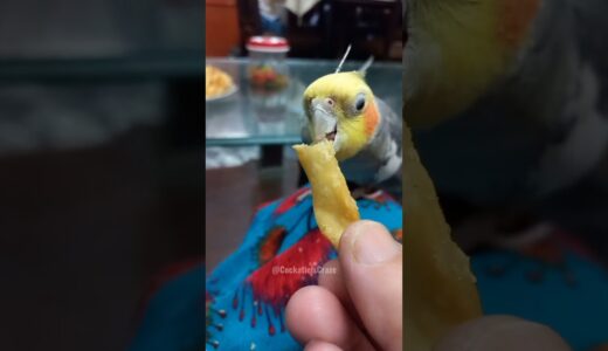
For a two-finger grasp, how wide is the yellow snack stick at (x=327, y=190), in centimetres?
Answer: 2.0 centimetres.
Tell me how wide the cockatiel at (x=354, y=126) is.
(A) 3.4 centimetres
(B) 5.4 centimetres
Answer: (B) 5.4 centimetres
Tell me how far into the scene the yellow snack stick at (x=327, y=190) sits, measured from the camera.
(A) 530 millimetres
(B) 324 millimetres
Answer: (A) 530 millimetres
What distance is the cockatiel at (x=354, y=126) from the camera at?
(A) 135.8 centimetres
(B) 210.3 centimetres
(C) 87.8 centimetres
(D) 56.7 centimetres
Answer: (D) 56.7 centimetres
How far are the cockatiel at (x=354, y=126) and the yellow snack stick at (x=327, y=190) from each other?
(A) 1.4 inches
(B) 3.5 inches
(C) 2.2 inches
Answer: (C) 2.2 inches
